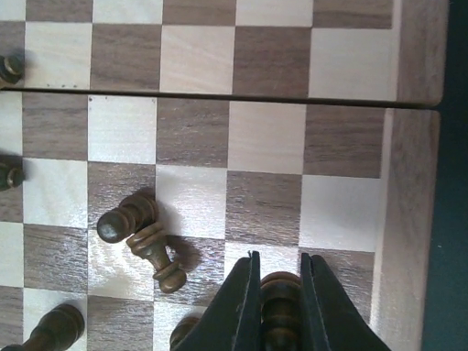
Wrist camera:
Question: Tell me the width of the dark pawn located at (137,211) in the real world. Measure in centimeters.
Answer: 1.2 centimetres

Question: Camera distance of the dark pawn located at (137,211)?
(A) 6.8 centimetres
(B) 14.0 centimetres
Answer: B

